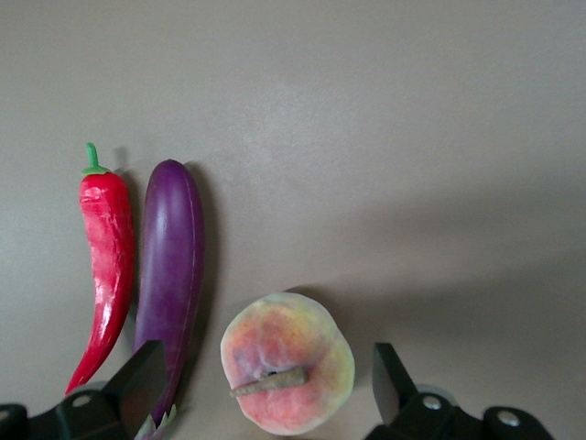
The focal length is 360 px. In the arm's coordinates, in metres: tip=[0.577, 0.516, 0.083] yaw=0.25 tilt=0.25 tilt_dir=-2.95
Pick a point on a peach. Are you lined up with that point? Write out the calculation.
Peach: pixel (287, 362)
Spot straight below the gripper: (286, 329)
Offset right in the picture ≈ 0.001 m
Offset up in the picture ≈ -0.017 m
Picture right, in the arm's axes = (cos(yaw), sin(yaw)) = (cos(0.25), sin(0.25)) = (0.969, 0.247)
Picture up, in the arm's axes = (-sin(yaw), cos(yaw)) = (-0.247, 0.969)
Move = offset right * picture right + offset up * picture up = 0.001 * (0.969, 0.247) + (-0.017) * (-0.247, 0.969) = (0.005, -0.016) m
New position = tip + move = (0.577, 0.516) + (0.005, -0.016) = (0.582, 0.500) m
Length of the move = sqrt(0.005^2 + (-0.016)^2) = 0.017 m
Lined up (within 0.02 m)? 0.017 < 0.02, so yes
